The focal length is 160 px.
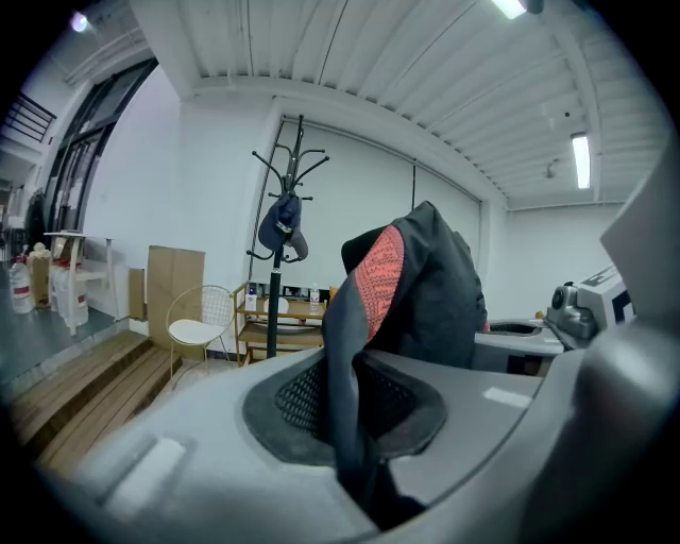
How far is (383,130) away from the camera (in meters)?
1.523

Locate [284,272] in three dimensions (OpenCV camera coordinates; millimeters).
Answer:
(-538, 27, 1526)

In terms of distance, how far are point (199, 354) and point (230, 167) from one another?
5.755 ft

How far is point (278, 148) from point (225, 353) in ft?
6.954

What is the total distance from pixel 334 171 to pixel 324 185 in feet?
0.680

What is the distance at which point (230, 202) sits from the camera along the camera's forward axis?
117.8 centimetres

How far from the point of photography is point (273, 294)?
2.403 ft

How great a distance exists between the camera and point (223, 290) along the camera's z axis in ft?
3.866

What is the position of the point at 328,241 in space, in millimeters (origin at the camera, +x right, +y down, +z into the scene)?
(-105, -288, 1623)

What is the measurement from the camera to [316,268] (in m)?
1.605

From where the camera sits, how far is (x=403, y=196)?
72.79 inches

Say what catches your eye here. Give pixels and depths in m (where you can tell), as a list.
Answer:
- jacket [420,288]
- coat rack [278,245]: 0.668 m

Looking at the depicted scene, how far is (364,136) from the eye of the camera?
5.363 feet

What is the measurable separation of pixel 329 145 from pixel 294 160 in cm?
122.6

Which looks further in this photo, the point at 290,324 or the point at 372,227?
the point at 372,227

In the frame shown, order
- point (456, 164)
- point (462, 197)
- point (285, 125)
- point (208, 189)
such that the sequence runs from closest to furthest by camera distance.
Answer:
point (208, 189) → point (285, 125) → point (456, 164) → point (462, 197)

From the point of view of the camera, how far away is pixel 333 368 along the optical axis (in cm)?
8.1

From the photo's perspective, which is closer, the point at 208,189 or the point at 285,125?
the point at 208,189
